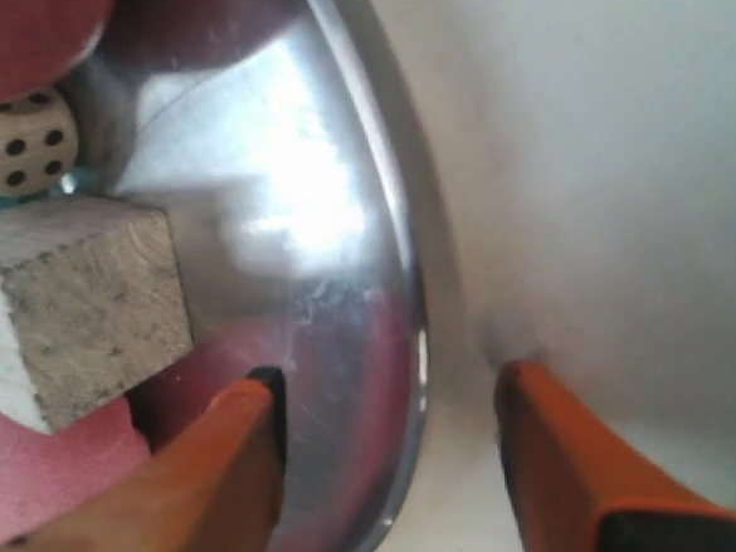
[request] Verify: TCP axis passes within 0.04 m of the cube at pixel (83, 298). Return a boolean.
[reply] False
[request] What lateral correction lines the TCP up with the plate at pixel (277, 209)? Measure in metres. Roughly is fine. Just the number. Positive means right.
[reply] -0.03
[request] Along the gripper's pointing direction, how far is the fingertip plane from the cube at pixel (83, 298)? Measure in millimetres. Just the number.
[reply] 44
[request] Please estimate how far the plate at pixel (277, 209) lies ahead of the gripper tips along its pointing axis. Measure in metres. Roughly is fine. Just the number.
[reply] 0.04
